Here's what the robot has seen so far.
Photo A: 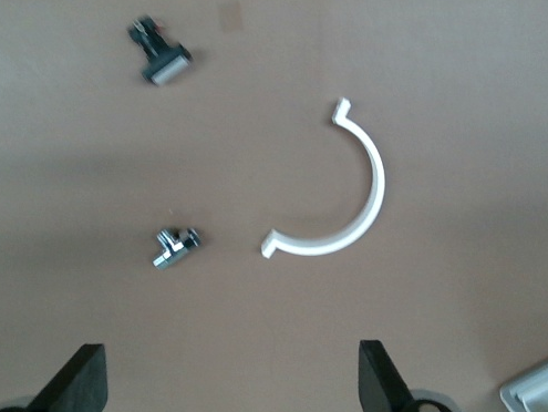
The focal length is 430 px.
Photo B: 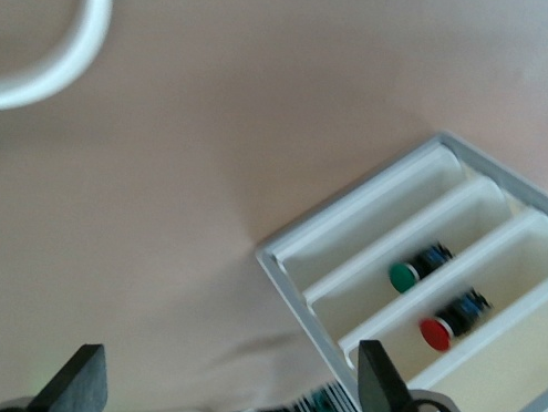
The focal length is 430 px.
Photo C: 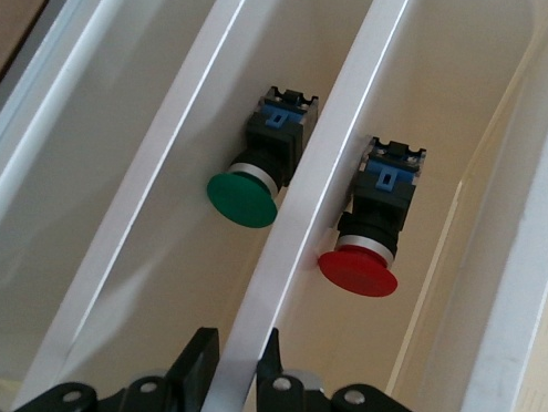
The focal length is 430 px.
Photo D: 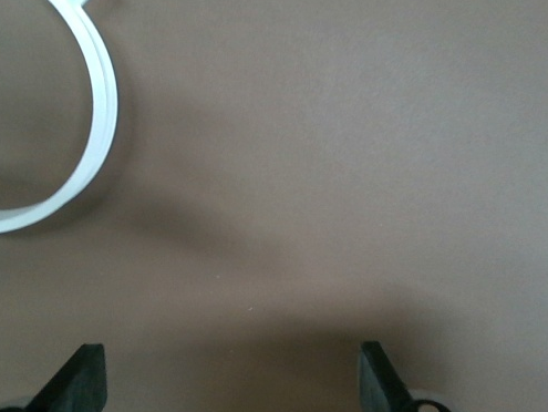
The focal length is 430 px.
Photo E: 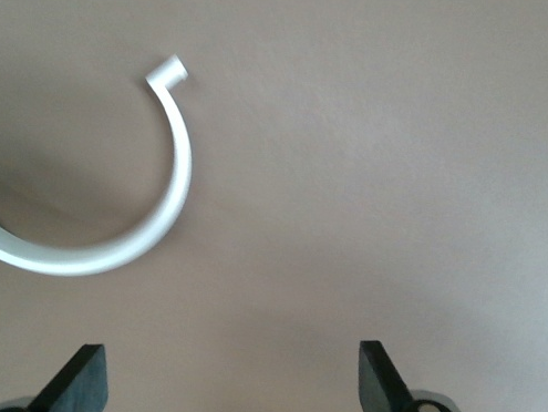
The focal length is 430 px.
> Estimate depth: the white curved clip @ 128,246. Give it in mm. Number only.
302
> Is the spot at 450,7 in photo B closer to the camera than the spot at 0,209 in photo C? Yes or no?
No.
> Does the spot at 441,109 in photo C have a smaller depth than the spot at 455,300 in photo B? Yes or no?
Yes.
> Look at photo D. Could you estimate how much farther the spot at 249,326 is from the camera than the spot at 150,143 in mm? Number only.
41
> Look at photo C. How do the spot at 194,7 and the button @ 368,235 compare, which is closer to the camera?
button @ 368,235
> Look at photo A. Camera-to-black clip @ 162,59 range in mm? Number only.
420
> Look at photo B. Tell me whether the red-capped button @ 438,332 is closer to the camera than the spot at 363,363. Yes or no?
No.
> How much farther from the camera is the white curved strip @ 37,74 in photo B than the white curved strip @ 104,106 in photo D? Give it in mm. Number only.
49
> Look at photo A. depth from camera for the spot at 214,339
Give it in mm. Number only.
534
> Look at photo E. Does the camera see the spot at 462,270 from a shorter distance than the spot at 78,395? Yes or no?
No.
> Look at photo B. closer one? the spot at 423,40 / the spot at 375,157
spot at 423,40
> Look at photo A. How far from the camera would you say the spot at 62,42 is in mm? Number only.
435
